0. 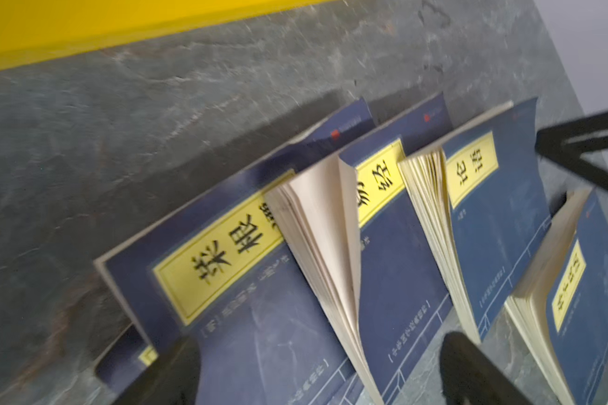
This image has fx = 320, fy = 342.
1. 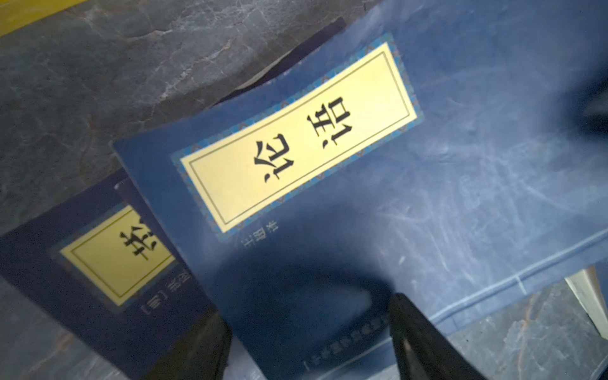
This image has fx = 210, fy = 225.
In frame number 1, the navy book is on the right.
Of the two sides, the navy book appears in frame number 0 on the left.
